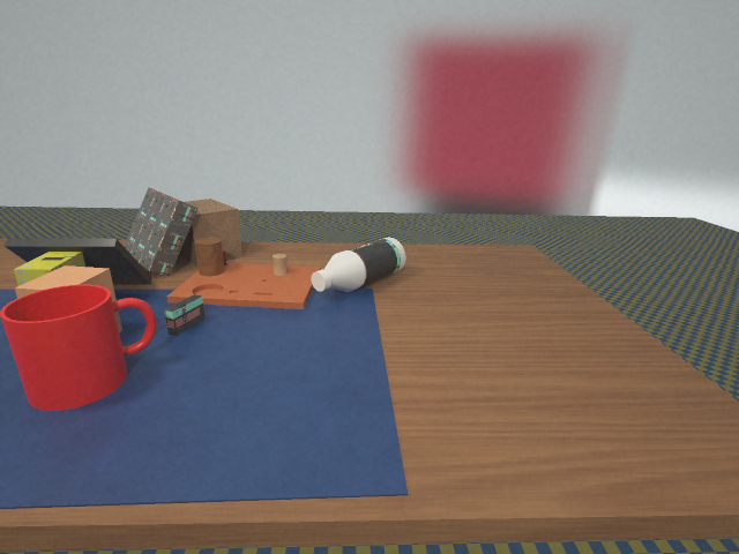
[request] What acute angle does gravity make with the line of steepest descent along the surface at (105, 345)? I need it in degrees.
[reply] Around 0°
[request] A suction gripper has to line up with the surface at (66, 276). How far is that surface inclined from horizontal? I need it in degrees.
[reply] Around 0°
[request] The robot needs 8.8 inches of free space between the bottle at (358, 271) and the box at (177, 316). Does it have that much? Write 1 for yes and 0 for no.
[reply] 0
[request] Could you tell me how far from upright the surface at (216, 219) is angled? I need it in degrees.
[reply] Around 0°
